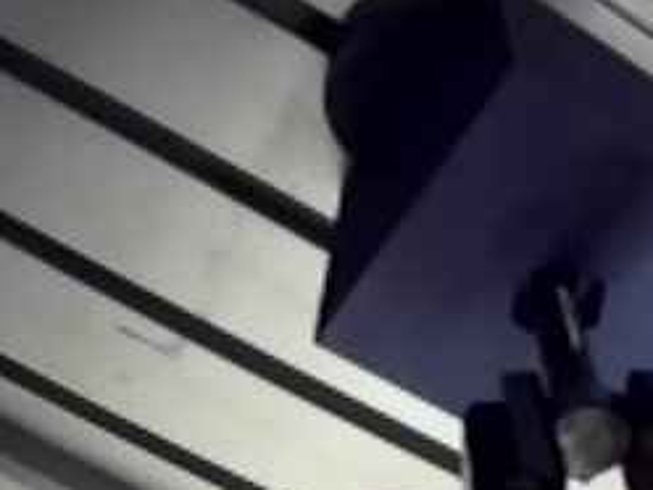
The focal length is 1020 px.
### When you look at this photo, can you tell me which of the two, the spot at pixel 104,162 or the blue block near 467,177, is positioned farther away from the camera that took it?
The spot at pixel 104,162.

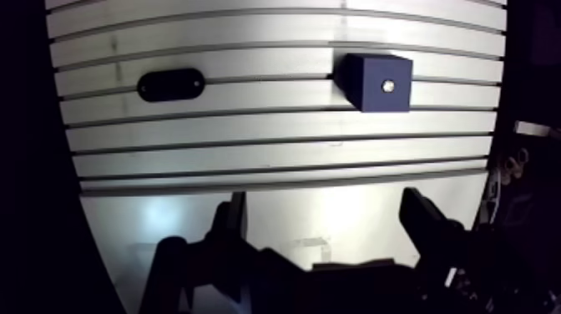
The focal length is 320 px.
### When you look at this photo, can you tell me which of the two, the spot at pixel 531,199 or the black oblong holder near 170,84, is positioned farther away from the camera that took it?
The spot at pixel 531,199.

